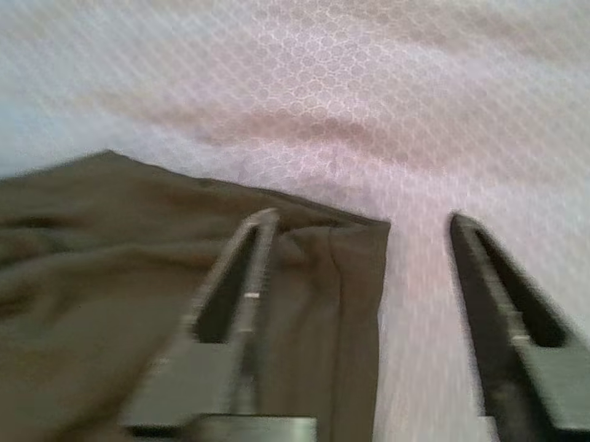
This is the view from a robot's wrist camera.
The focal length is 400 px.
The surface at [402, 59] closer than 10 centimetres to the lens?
No.
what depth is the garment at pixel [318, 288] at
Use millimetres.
The camera is 180 millimetres from the garment at pixel [318, 288].
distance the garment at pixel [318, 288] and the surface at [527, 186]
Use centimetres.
Approximately 12.2 centimetres.
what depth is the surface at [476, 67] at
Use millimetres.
Depth: 211 millimetres.
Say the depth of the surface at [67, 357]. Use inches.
About 7.5 inches from the camera.
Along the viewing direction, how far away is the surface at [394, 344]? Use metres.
It's roughly 0.188 metres from the lens.
